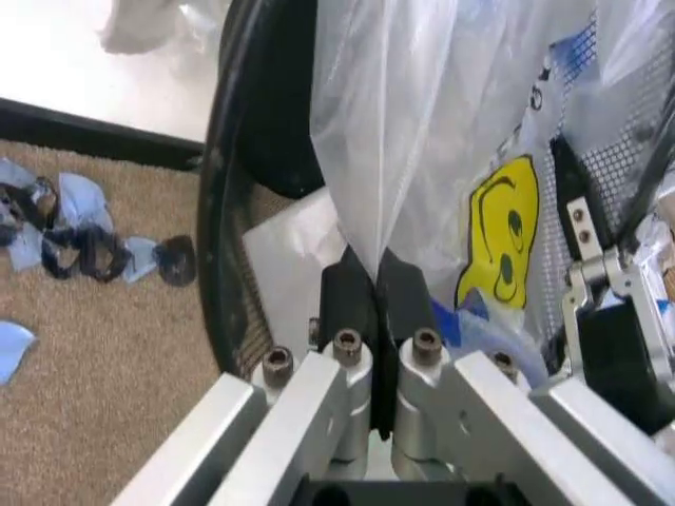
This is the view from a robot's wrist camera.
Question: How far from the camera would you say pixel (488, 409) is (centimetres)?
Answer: 7.0 cm.

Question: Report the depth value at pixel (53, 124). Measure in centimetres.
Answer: 41.0 cm.

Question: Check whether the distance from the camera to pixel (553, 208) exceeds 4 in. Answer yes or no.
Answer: Yes.

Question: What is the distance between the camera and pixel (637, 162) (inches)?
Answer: 7.3 in.

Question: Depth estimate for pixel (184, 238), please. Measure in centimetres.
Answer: 49.9 cm.

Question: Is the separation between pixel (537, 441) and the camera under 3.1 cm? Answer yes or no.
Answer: No.

